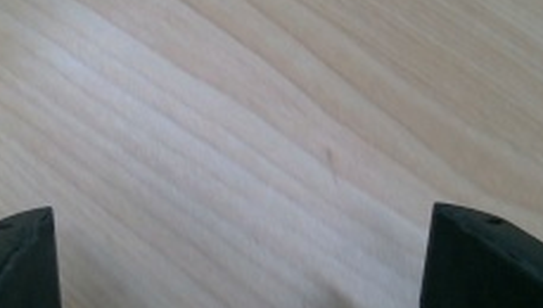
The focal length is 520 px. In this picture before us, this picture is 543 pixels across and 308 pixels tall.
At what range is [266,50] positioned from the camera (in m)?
0.147

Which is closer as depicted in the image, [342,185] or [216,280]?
[216,280]

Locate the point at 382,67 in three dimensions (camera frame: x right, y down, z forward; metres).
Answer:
(0.031, -0.024, 0.154)

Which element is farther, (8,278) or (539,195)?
(539,195)

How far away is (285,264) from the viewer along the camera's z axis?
0.117 meters

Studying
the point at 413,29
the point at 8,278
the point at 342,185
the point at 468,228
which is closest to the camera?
the point at 8,278

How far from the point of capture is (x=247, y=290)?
11.2 centimetres

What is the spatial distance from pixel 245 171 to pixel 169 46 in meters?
0.042

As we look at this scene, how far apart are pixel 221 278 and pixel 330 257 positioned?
0.026m

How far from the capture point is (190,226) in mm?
116

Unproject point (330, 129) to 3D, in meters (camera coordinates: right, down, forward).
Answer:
(0.015, -0.006, 0.139)

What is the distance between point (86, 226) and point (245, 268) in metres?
0.037

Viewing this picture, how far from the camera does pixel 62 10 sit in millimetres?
136

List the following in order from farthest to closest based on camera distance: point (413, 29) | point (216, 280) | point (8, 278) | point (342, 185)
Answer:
1. point (413, 29)
2. point (342, 185)
3. point (216, 280)
4. point (8, 278)

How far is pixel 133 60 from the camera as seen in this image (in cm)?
13.4

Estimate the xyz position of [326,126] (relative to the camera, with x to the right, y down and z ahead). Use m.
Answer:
(0.014, -0.007, 0.139)

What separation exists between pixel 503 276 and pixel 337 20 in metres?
0.100

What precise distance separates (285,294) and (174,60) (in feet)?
0.222

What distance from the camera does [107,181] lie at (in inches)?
4.56

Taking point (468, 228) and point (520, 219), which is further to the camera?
point (520, 219)

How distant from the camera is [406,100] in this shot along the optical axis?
0.150 m

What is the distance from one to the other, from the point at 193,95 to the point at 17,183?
4.9 cm

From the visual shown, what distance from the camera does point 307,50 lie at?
0.493ft
